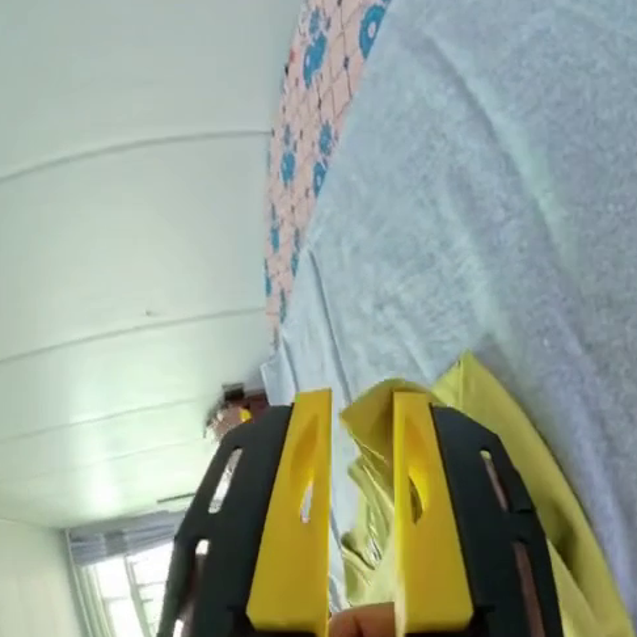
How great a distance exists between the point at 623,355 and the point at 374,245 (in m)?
0.257

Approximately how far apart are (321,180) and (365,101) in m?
0.168

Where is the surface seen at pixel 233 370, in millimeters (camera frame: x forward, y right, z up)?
(1626, -383, -220)

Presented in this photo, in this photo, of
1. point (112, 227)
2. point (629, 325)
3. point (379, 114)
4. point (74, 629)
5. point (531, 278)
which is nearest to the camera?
point (629, 325)

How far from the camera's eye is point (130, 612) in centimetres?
305.2

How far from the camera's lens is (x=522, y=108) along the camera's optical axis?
6.29 inches

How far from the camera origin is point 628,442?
0.114m

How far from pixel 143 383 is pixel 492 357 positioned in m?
1.570

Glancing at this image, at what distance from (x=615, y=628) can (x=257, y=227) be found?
3.422ft

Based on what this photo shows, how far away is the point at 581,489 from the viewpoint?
136 mm

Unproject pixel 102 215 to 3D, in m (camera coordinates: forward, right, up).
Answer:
(0.824, -0.524, 0.272)

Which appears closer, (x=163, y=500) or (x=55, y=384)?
(x=55, y=384)

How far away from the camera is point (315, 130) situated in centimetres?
49.8

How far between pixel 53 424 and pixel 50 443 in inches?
10.84

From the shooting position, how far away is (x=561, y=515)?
13.8cm

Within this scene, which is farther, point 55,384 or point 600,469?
point 55,384

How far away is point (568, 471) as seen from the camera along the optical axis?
0.145m

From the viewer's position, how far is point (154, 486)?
2.814 metres

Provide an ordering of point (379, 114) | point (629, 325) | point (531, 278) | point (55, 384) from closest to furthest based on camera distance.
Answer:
point (629, 325), point (531, 278), point (379, 114), point (55, 384)

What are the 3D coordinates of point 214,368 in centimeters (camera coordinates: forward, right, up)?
(156.3, -45.5, -20.4)

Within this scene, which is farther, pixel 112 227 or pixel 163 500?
pixel 163 500

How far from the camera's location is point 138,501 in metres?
3.099

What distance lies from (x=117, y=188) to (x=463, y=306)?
839mm
